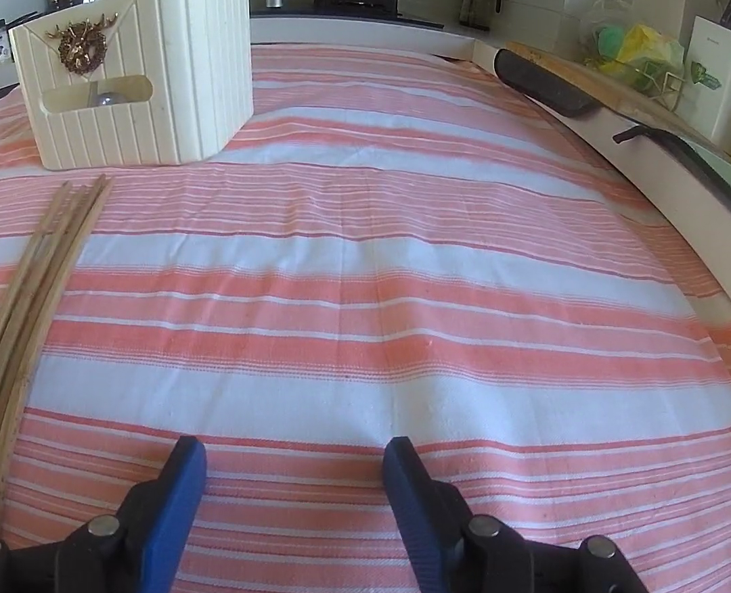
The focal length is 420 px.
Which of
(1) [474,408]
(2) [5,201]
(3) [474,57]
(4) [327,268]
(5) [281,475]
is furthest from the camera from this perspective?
(3) [474,57]

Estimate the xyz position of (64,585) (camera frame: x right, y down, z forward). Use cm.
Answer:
(-4.8, 4.8, 4.2)

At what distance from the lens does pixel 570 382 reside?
15.5 cm

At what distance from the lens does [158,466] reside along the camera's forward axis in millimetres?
107

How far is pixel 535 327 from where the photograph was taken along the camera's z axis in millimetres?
174

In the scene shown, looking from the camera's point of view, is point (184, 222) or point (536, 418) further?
point (184, 222)

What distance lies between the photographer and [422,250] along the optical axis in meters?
0.202

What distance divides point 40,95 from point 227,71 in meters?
0.137

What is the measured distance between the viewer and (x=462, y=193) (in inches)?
10.02

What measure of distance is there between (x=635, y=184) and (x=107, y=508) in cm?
43.4

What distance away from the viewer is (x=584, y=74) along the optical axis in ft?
1.295

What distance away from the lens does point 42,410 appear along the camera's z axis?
0.361 ft

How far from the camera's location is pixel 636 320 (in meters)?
0.191

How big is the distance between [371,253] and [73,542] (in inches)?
6.57

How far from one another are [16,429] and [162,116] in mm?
203

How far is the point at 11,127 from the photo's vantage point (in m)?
0.320

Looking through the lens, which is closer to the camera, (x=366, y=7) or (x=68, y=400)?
(x=68, y=400)

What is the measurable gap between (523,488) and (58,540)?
0.479 ft

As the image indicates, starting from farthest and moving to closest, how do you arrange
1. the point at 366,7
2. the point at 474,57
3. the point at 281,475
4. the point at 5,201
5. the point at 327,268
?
the point at 366,7 > the point at 474,57 > the point at 5,201 > the point at 327,268 > the point at 281,475

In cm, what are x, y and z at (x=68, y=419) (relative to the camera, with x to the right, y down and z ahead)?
(-10.0, 4.1, 11.1)

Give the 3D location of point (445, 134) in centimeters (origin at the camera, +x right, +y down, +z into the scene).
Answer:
(7.1, -13.6, 32.9)

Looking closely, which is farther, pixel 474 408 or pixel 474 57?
pixel 474 57

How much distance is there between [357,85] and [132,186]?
0.279m
